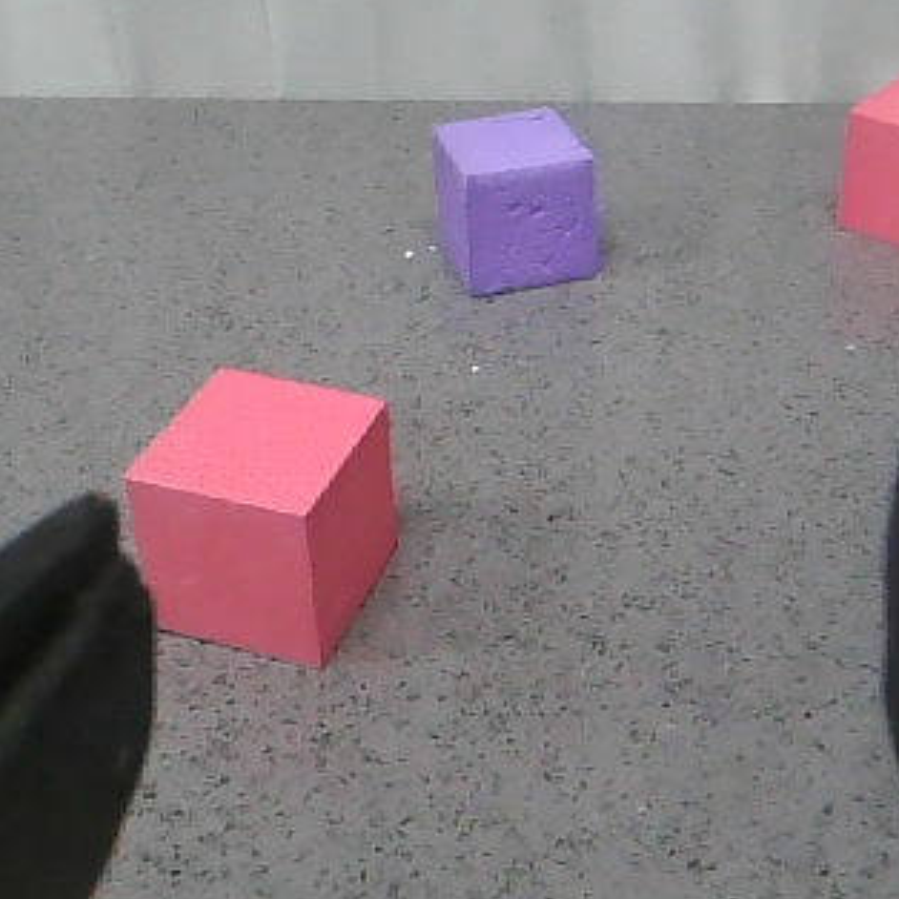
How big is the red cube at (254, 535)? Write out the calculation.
Real size: about 8.1 cm
Edges: (229, 642), (292, 383)
Size in the image = sqrt((292 - 229)^2 + (642 - 383)^2) = 267 px
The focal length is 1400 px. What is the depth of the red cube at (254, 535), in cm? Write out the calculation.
Depth = focal length * real size / size in the image = 1400 * 8.1 / 267 = 42.5 cm
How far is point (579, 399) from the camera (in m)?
0.55
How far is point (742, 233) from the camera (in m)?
0.66
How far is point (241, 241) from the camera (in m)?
0.67
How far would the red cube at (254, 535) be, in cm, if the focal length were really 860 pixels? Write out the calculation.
Depth = focal length * real size / size in the image = 860 * 8.1 / 267 = 26.1 cm
